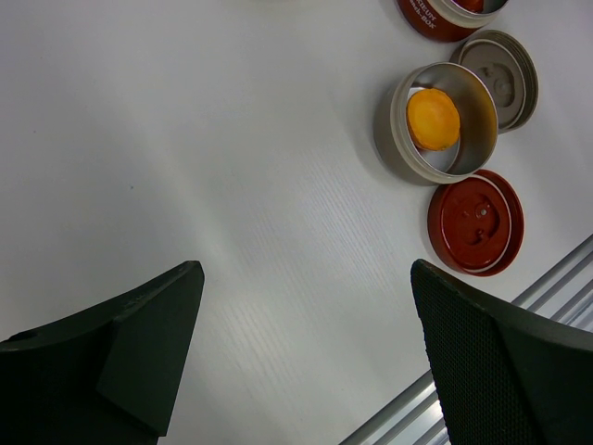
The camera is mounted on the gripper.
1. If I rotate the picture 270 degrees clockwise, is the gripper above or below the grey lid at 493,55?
below
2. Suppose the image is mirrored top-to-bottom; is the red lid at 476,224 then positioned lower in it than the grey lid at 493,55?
no
